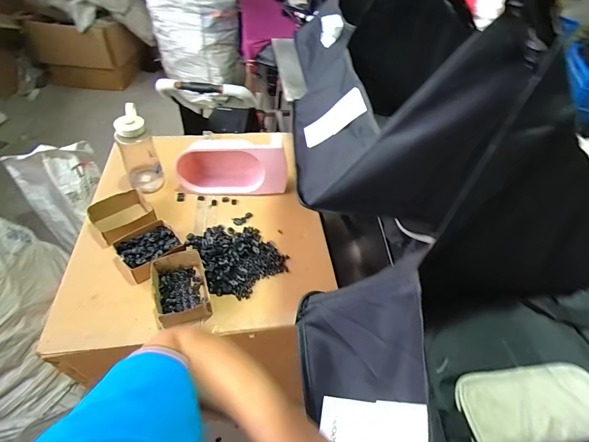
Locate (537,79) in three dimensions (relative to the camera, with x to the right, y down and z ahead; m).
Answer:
(0.180, -0.105, 0.242)

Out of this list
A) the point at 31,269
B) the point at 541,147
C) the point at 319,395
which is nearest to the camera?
the point at 541,147

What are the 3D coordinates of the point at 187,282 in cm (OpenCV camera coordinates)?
(-23.4, 13.4, 71.1)

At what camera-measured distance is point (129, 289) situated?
71.3 centimetres

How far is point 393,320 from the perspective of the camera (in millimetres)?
324

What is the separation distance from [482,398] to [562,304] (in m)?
0.24

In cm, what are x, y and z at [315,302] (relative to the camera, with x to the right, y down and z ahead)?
(2.5, 9.9, 39.4)

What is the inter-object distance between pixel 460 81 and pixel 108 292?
74.5cm

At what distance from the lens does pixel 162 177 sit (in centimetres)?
90.1

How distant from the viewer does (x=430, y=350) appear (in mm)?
390

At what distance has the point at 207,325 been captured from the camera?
660 mm

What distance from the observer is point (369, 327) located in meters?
0.34

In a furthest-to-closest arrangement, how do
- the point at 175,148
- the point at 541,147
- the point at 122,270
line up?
1. the point at 175,148
2. the point at 122,270
3. the point at 541,147

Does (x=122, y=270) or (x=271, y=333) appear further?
(x=122, y=270)

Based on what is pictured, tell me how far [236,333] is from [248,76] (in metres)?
2.02

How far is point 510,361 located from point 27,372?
1.35 meters

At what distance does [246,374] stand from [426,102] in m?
0.37

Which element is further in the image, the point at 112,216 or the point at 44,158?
the point at 44,158

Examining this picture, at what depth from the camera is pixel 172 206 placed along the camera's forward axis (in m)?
0.89

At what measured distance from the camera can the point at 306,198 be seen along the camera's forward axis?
52.2 cm

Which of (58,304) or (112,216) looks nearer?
(58,304)

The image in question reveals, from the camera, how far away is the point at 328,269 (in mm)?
745

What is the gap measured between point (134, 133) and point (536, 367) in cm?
88.4
